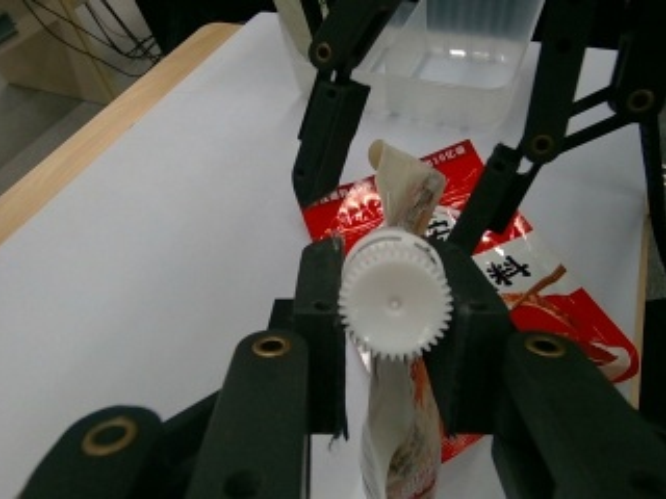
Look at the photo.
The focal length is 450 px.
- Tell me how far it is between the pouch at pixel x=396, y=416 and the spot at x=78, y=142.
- 540 millimeters
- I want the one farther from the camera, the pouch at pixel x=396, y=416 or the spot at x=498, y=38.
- the spot at x=498, y=38
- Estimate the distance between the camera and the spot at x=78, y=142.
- 518 millimeters
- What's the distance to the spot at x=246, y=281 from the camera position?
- 348 millimeters
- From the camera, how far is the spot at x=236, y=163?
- 436 millimeters
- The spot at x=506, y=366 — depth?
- 72 millimeters
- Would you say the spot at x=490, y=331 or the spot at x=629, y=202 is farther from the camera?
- the spot at x=629, y=202
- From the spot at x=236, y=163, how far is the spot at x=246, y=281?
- 142 millimeters
